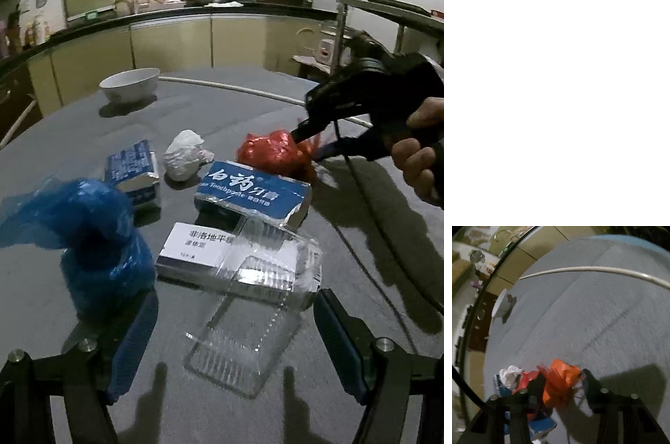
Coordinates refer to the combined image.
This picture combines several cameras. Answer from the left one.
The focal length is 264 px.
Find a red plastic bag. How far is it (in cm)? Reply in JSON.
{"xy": [271, 150], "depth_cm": 24.9}
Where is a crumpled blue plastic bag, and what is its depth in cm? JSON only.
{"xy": [97, 238], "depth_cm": 14.0}
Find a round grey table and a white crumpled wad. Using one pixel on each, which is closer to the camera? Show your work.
Round grey table: pixel (20, 315), depth ≈ 16.6 cm
White crumpled wad: pixel (185, 153), depth ≈ 26.5 cm
Compare the depths: 16.6 < 26.5
Answer: round grey table
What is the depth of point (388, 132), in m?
0.186
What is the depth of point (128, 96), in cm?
40.7
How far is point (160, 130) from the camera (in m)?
0.369
